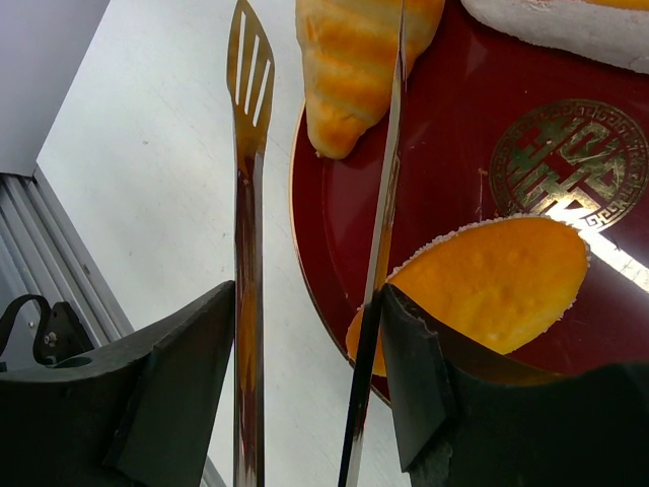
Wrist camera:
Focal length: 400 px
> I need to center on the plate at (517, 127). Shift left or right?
Right.
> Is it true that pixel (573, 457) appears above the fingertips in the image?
No.
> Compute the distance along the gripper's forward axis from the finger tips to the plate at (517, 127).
~0.102 m.
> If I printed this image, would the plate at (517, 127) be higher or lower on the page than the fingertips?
Higher.
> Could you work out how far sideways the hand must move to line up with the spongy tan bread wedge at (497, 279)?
Right by 0.077 m.
